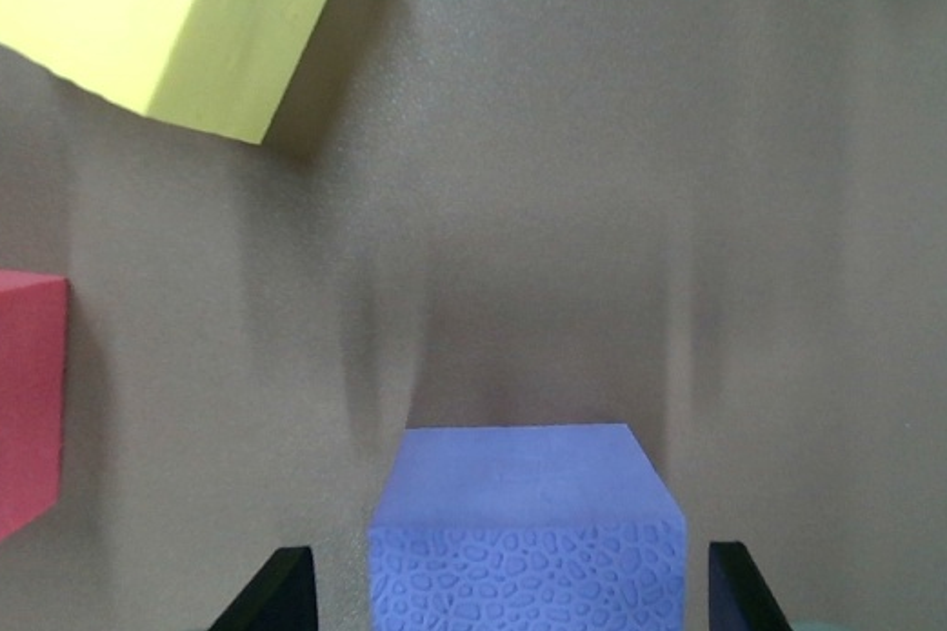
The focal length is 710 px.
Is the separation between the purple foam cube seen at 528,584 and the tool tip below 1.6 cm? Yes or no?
No.

